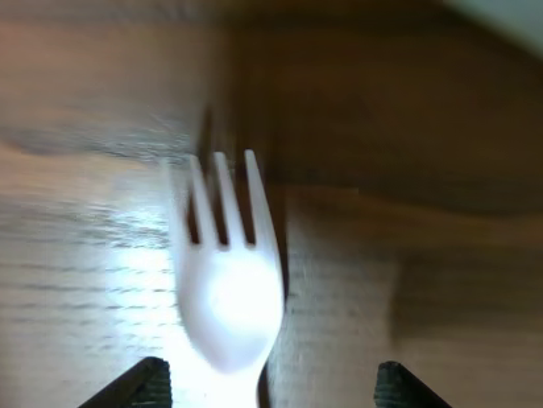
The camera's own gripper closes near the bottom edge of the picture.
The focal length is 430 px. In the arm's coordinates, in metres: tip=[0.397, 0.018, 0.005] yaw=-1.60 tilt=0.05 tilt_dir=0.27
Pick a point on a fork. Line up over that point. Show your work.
Fork: at (228, 275)
Where the gripper would land: (270, 350)
Offset right in the picture ≈ -0.010 m
Offset up in the picture ≈ 0.024 m
Picture right, in the arm's axes = (cos(yaw), sin(yaw)) = (cos(-1.60), sin(-1.60)) = (-0.029, -1.000)
Picture up, in the arm's axes = (-sin(yaw), cos(yaw)) = (1.000, -0.029)
Move = offset right × picture right + offset up × picture up = -0.010 × (-0.029, -1.000) + 0.024 × (1.000, -0.029) = (0.024, 0.009) m
Goal = tip + move = (0.397, 0.018) + (0.024, 0.009) = (0.421, 0.027) m
Distance to move = √(0.024² + 0.009²) = 0.026 m
Lined up before the move (within 0.02 m)? 0.026 ≥ 0.02, so no
